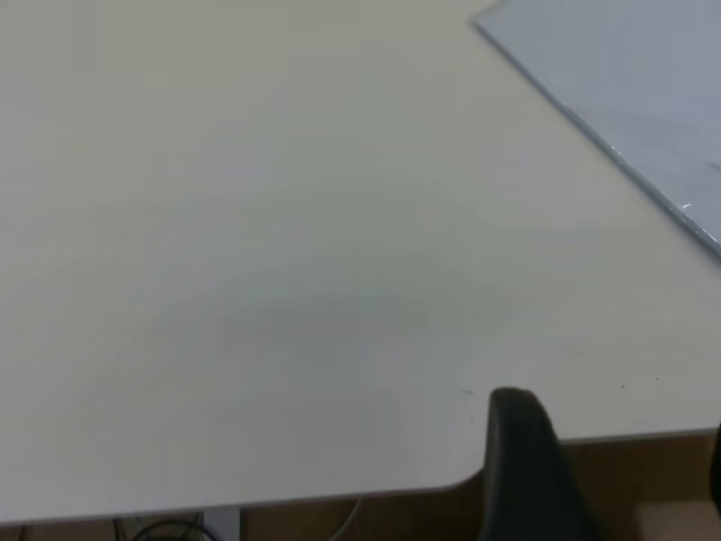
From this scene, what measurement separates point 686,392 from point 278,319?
288mm

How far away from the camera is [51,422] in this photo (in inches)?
18.04

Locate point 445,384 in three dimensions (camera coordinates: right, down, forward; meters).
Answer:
(0.053, 0.074, 0.477)

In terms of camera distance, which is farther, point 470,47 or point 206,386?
point 470,47

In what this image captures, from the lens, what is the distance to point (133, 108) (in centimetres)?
56.9

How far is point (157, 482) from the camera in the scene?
1.454ft

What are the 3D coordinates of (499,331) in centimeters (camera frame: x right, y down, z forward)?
(9.4, 3.8, 49.5)

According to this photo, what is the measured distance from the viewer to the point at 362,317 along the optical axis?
497 mm

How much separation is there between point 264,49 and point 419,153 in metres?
0.169

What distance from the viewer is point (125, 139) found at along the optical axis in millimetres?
556

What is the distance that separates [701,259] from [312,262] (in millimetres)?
292

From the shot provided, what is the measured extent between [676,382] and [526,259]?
0.437 feet

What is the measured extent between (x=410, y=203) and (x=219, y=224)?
0.486 ft

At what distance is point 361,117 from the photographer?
22.54 inches

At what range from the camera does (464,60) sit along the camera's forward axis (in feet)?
1.973

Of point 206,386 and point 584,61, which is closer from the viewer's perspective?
point 206,386

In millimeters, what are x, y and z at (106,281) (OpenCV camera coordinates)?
(-189, 2, 503)

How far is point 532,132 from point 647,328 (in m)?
0.184

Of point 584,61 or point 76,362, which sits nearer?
point 76,362

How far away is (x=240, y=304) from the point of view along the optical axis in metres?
0.498

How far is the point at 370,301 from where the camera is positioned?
502 mm
